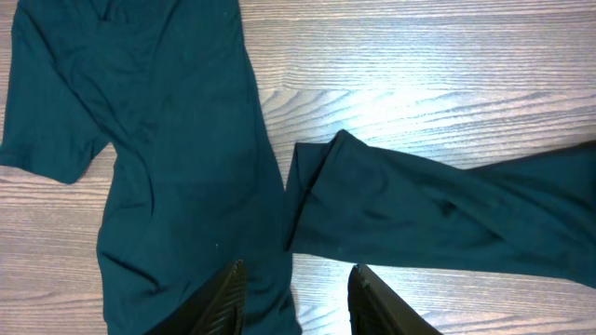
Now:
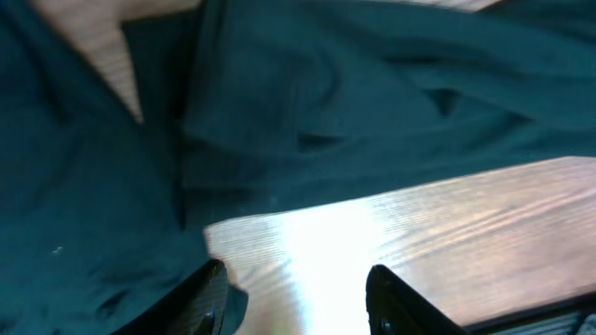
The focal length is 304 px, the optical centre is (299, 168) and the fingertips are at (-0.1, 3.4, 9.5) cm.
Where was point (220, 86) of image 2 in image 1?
[332, 175]
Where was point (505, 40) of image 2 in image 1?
[476, 185]
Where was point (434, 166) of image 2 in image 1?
[442, 251]
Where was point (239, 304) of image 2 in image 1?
[292, 332]
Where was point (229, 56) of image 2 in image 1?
[339, 164]
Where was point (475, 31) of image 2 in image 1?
[458, 178]
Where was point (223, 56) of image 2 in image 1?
[337, 163]
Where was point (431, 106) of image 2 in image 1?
[437, 209]
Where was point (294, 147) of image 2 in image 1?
[361, 215]
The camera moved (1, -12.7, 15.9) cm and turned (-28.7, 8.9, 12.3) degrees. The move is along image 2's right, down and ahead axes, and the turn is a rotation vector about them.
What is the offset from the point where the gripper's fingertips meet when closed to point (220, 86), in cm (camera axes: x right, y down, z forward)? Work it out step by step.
Match in image 1: (332, 175)
Lens distortion: small
Without the rotation = (332, 175) rotated by (28.7, -8.9, -12.3) degrees = (268, 9)
Disparity in y = 9 - 86 = -77 px
Pixels from centre = 9 - 168 = -159 px
Depth = (focal length × move down - pixels from centre × move ahead) / disparity = (304 × (-12.7) - (-159) × 15.9) / (-77) = (-3860.8 - (-2528.1)) / (-77) = -1332.7 / (-77) = 17.3 cm
Right of the camera = (x - centre x) × depth / focal length = (220 - 299) × 17.3 / 304 = -4.5 cm
Down from the camera = (y - centre y) × depth / focal length = (86 - 168) × 17.3 / 304 = -4.7 cm
Offset = (right, down, depth) - fingertips = (-4.5, -4.7, 17.3) - (-0.1, 3.4, 9.5) = (-4.4, -8.1, 7.8) cm
Is that point where the fingertips would close? no
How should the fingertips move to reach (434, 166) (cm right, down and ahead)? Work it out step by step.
Match in image 1: (442, 251)
Lens distortion: small
Without the rotation = (442, 251) rotated by (28.7, -8.9, -12.3) degrees = (386, 70)
Disparity in y = 70 - 166 = -96 px
Pixels from centre = 70 - 168 = -98 px
Depth = (focal length × move down - pixels from centre × move ahead) / disparity = (304 × (-12.7) - (-98) × 15.9) / (-96) = (-3860.8 - (-1558.2)) / (-96) = -2302.6 / (-96) = 24.0 cm
Right of the camera = (x - centre x) × depth / focal length = (434 - 299) × 24.0 / 304 = 10.7 cm
Down from the camera = (y - centre y) × depth / focal length = (166 - 168) × 24.0 / 304 = -0.2 cm
Offset = (right, down, depth) - fingertips = (10.7, -0.2, 24.0) - (-0.1, 3.4, 9.5) = (10.8, -3.6, 14.5) cm
Is that point where the fingertips would close? no
